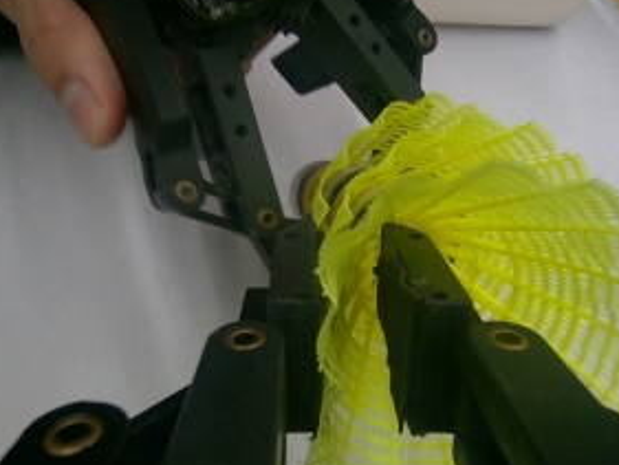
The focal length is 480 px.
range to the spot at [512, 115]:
12 inches
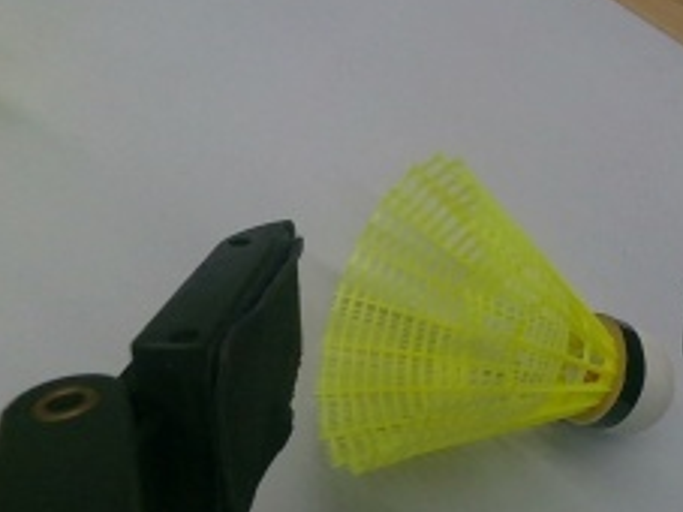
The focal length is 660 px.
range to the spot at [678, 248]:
8 inches
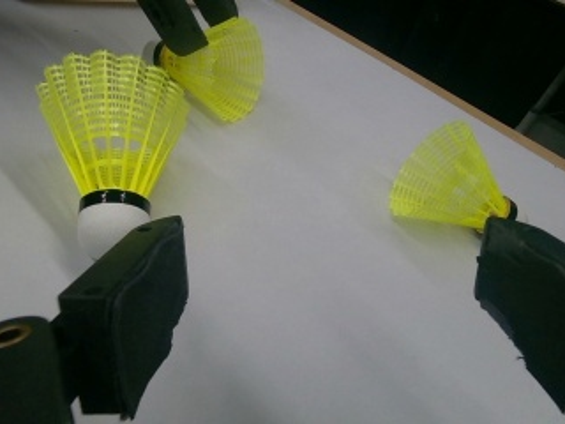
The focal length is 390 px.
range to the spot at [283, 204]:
8 inches
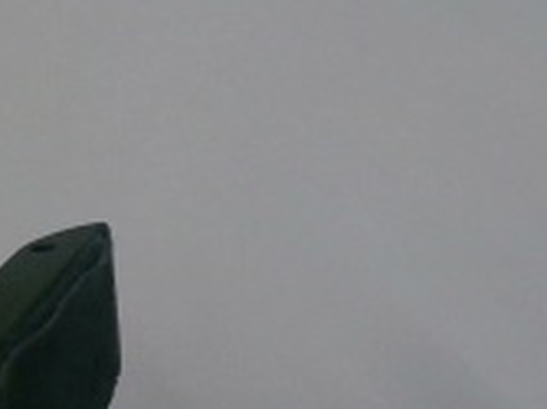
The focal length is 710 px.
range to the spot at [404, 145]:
10 inches
